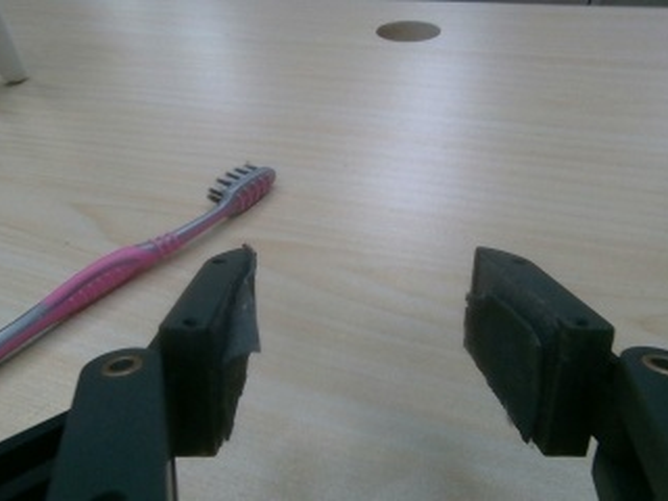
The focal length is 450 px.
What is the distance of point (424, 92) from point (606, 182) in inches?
4.61

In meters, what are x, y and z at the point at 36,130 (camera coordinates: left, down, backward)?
(0.176, -0.071, -0.261)

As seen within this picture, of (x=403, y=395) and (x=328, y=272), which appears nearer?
(x=403, y=395)

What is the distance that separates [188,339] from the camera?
0.067 m

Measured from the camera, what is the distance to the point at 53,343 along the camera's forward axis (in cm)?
15.1

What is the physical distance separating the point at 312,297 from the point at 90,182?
0.449ft

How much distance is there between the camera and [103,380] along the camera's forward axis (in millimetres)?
60

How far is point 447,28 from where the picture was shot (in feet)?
1.149

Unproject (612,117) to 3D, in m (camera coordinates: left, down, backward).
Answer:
(-0.142, -0.068, -0.234)

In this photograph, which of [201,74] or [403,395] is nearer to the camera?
[403,395]

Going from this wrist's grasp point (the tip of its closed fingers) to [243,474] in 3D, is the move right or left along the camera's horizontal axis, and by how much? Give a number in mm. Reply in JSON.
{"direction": "left", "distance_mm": 29}

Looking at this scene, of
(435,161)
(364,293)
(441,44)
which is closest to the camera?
(364,293)

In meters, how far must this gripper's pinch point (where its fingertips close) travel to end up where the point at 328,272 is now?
0.057

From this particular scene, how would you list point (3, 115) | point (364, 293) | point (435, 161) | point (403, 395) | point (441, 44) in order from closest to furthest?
point (403, 395), point (364, 293), point (435, 161), point (3, 115), point (441, 44)

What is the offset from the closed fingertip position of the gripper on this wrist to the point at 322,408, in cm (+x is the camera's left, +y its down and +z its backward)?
(0.9, 3.7, -1.8)

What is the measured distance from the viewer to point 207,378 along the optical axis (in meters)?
0.068

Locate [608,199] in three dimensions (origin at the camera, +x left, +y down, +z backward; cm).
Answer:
(-11.2, -2.1, -18.8)

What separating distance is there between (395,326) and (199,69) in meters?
0.254

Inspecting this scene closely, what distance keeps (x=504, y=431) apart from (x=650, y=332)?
60 mm

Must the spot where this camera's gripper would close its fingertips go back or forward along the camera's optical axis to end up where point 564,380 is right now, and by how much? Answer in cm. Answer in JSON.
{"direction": "back", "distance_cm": 4.2}

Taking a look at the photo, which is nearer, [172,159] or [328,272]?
[328,272]

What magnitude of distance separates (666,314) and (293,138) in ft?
0.581

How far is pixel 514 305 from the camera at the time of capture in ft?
0.272

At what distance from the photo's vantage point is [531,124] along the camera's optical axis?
23.6cm

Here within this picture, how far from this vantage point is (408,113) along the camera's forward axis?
0.252 metres

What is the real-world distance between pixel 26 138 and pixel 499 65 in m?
0.291

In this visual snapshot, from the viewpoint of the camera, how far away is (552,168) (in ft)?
0.676
